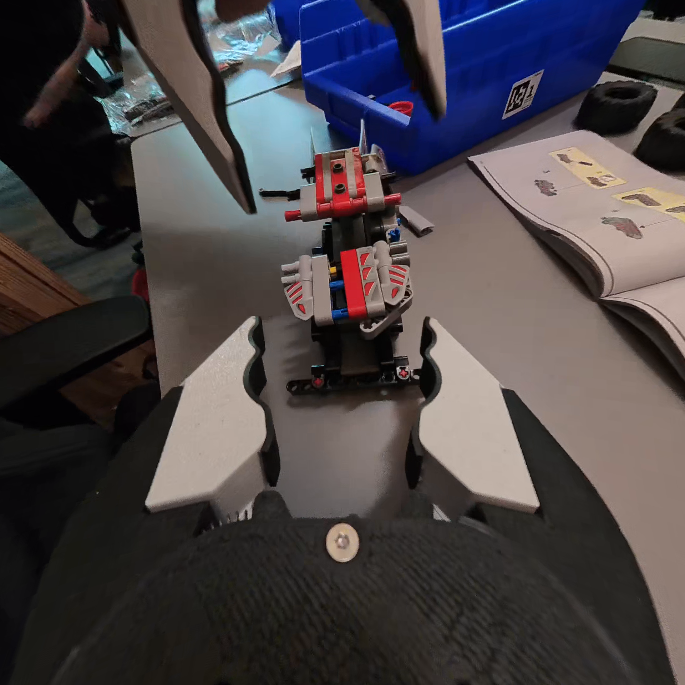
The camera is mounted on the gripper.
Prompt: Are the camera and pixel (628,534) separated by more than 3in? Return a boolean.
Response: true

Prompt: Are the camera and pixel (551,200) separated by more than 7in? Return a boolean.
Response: true

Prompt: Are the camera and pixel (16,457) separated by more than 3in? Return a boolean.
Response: true

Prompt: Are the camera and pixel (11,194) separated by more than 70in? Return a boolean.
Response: true

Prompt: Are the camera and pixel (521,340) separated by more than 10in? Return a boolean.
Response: false

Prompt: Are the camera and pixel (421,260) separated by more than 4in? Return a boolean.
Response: true

